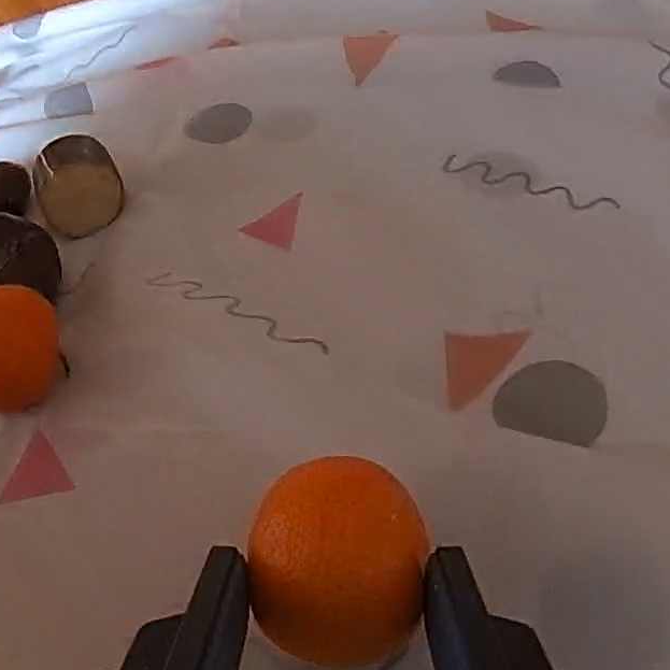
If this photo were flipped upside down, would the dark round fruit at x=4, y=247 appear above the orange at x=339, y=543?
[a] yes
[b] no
[b] no
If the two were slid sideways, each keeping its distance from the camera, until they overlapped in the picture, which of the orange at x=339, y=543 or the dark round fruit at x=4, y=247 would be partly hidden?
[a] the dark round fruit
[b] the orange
[a] the dark round fruit
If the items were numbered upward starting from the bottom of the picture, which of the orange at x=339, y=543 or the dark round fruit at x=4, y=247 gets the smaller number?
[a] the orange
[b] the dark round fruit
[a] the orange
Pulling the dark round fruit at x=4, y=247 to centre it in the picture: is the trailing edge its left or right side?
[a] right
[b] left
[b] left
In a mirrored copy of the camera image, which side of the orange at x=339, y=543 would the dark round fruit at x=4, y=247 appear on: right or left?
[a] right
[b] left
[a] right
